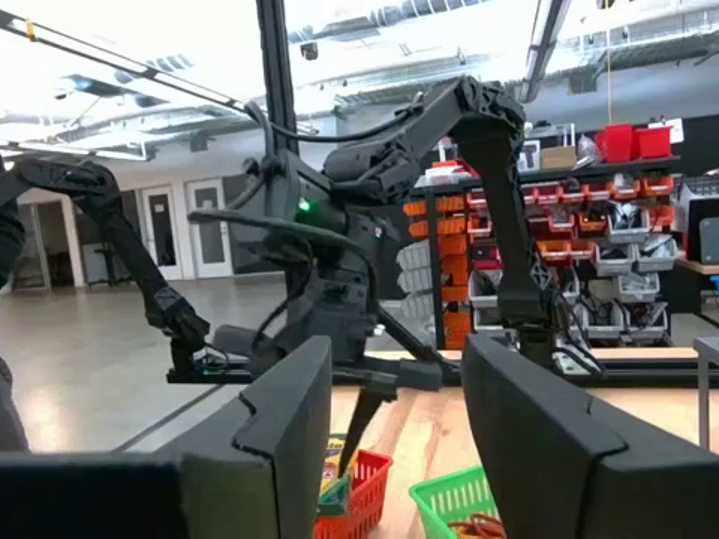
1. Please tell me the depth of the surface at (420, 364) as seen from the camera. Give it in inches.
14.7 inches
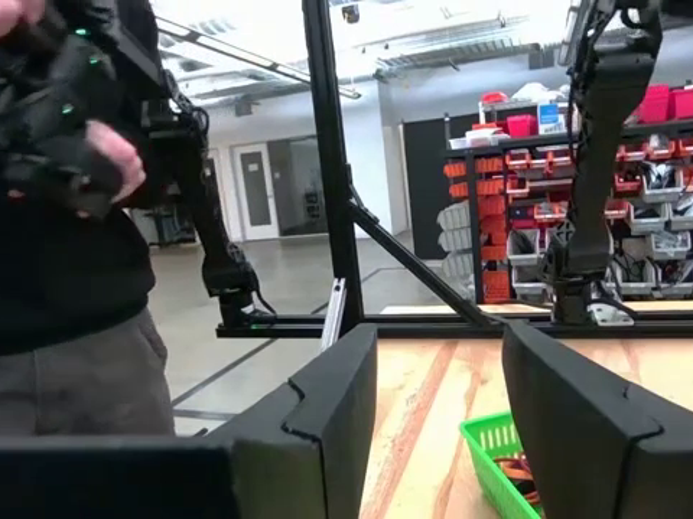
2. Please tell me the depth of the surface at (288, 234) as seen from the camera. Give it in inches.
209.2 inches
